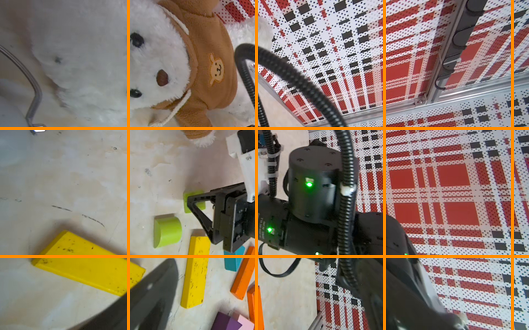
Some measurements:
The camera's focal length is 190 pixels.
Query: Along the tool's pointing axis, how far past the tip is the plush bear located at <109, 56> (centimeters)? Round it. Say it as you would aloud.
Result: twelve centimetres
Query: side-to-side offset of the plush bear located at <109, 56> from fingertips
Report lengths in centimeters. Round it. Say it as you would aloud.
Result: left: thirteen centimetres
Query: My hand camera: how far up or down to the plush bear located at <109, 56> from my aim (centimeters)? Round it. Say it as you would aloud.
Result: up: nine centimetres
